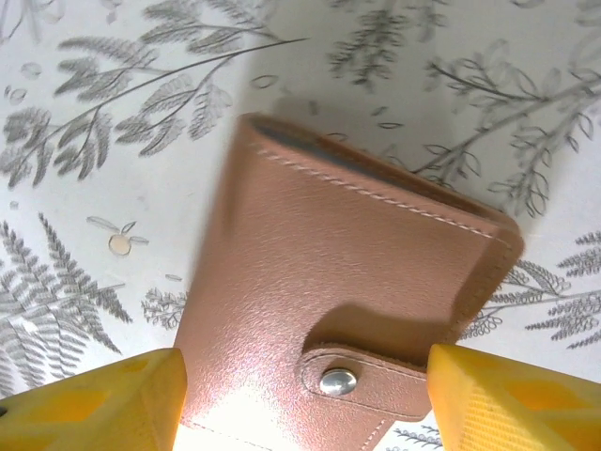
camera to the silver snap at column 338, row 381 distance pls
(in m) Return JSON.
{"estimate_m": 0.101}
Tell me the distance between the spot at pixel column 470, row 211 and the silver snap at column 338, row 381. (in m) Return JSON.
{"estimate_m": 0.057}
Tell me how far into the scene the spot at pixel column 577, row 201 sits, measured from the camera. (in m) Return JSON.
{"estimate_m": 0.092}
What depth would a depth sensor at the camera report for the spot at pixel column 470, row 211? (in m) Return JSON.
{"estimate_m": 0.091}
Report the depth value at the spot at pixel column 468, row 272. (in m) Return JSON.
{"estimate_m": 0.088}
If I'm looking through this camera, how far away is the spot at pixel column 311, row 38? (in m) Return JSON.
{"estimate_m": 0.089}
Tell me if the spot at pixel column 51, row 140 is farther away than the spot at pixel column 543, row 77. Return JSON.
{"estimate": true}
